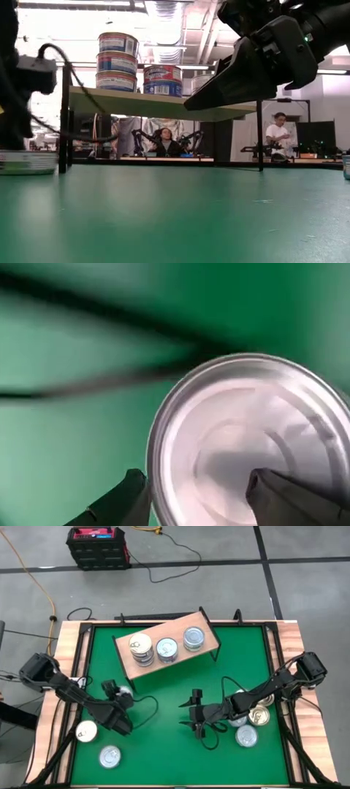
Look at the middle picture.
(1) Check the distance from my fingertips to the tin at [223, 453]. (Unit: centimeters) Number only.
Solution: 1.4
